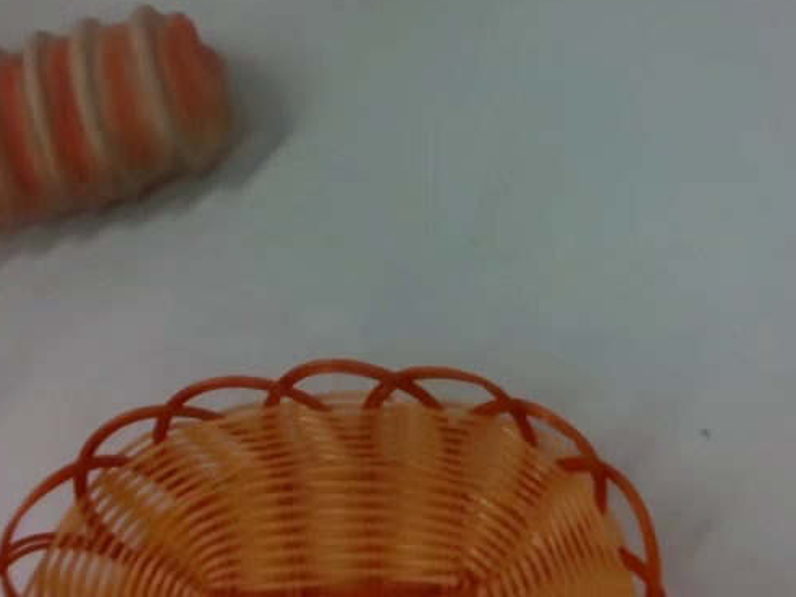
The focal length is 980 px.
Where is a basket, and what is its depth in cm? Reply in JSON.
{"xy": [335, 491], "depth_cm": 26.0}
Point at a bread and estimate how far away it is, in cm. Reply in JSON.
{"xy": [70, 128], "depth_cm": 31.8}
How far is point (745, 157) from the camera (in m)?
0.321
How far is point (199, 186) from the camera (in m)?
0.343
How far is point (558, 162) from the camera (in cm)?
32.9
